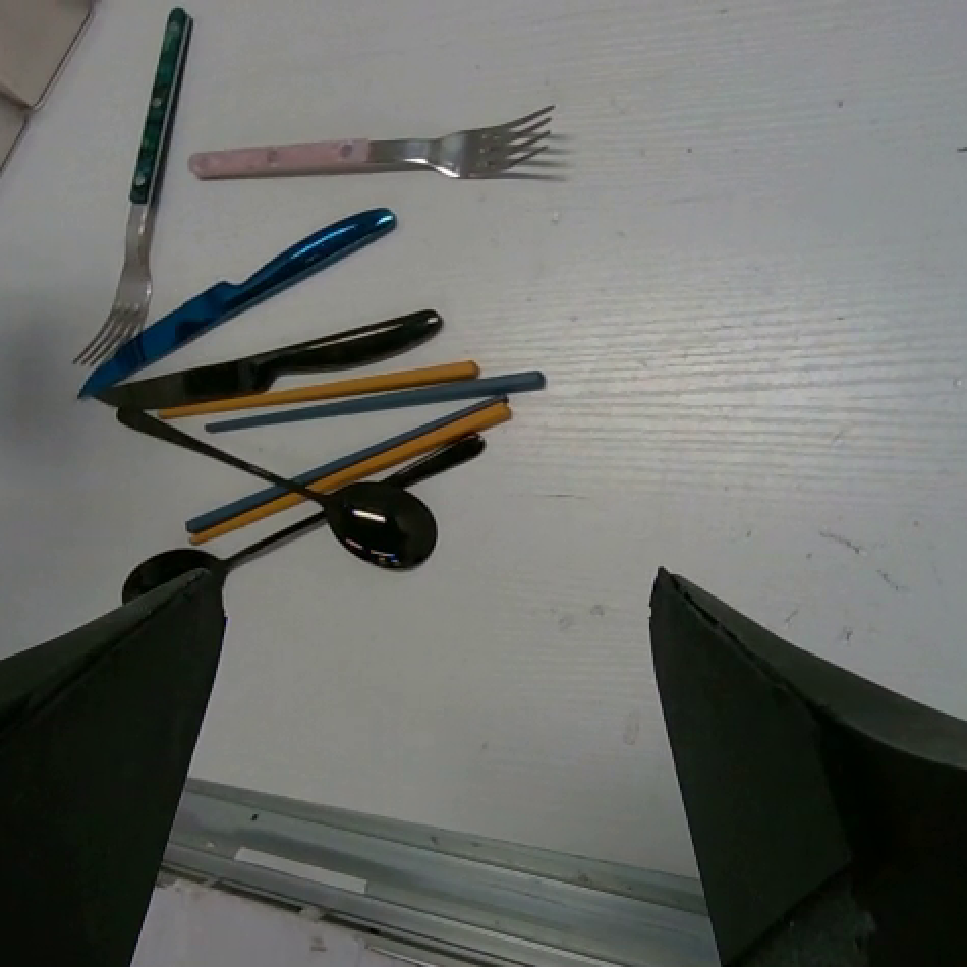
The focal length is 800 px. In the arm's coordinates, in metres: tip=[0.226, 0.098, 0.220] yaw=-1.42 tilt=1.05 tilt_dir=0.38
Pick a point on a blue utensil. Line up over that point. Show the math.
Blue utensil: at (198, 524)
Spot straight below the gripper: (633, 592)
Offset right in the image: about -0.228 m
Offset up in the image: about 0.035 m
Image right, in the arm's axes = (cos(yaw), sin(yaw)) = (cos(-1.42), sin(-1.42)) = (0.150, -0.989)
Image up, in the arm's axes = (-sin(yaw), cos(yaw)) = (0.989, 0.150)
Move = offset right * image right + offset up * image up = -0.228 * (0.150, -0.989) + 0.035 * (0.989, 0.150) = (0.000, 0.231) m
Target = tip + move = (0.226, 0.098) + (0.000, 0.231) = (0.226, 0.329) m
Distance to move = sqrt(0.000^2 + 0.231^2) = 0.231 m
Lined up to begin with (within 0.02 m)? 0.231 >= 0.02, so no
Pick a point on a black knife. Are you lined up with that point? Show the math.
Black knife: at (357, 347)
Spot straight below the gripper: (633, 592)
Offset right in the image: about -0.132 m
Offset up in the image: about 0.120 m
Image right, in the arm's axes = (cos(yaw), sin(yaw)) = (cos(-1.42), sin(-1.42)) = (0.150, -0.989)
Image up, in the arm's axes = (-sin(yaw), cos(yaw)) = (0.989, 0.150)
Move = offset right * image right + offset up * image up = -0.132 * (0.150, -0.989) + 0.120 * (0.989, 0.150) = (0.099, 0.149) m
Target = tip + move = (0.226, 0.098) + (0.099, 0.149) = (0.325, 0.247) m
Distance to move = sqrt(0.099^2 + 0.149^2) = 0.179 m
Lined up (within 0.02 m)? 0.179 >= 0.02, so no
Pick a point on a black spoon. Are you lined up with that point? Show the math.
Black spoon: at (448, 457)
Spot straight below the gripper: (633, 592)
Offset right in the image: about -0.084 m
Offset up in the image: about 0.063 m
Image right, in the arm's axes = (cos(yaw), sin(yaw)) = (cos(-1.42), sin(-1.42)) = (0.150, -0.989)
Image up, in the arm's axes = (-sin(yaw), cos(yaw)) = (0.989, 0.150)
Move = offset right * image right + offset up * image up = -0.084 * (0.150, -0.989) + 0.063 * (0.989, 0.150) = (0.050, 0.093) m
Target = tip + move = (0.226, 0.098) + (0.050, 0.093) = (0.276, 0.191) m
Distance to move = sqrt(0.050^2 + 0.093^2) = 0.106 m
Lined up (within 0.02 m)? 0.106 >= 0.02, so no
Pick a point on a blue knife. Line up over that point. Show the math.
Blue knife: at (226, 300)
Spot straight below the gripper: (633, 592)
Offset right in the image: about -0.213 m
Offset up in the image: about 0.155 m
Image right, in the arm's axes = (cos(yaw), sin(yaw)) = (cos(-1.42), sin(-1.42)) = (0.150, -0.989)
Image up, in the arm's axes = (-sin(yaw), cos(yaw)) = (0.989, 0.150)
Move = offset right * image right + offset up * image up = -0.213 * (0.150, -0.989) + 0.155 * (0.989, 0.150) = (0.121, 0.234) m
Target = tip + move = (0.226, 0.098) + (0.121, 0.234) = (0.347, 0.332) m
Distance to move = sqrt(0.121^2 + 0.234^2) = 0.263 m
Lined up to begin with (within 0.02 m)? 0.263 >= 0.02, so no
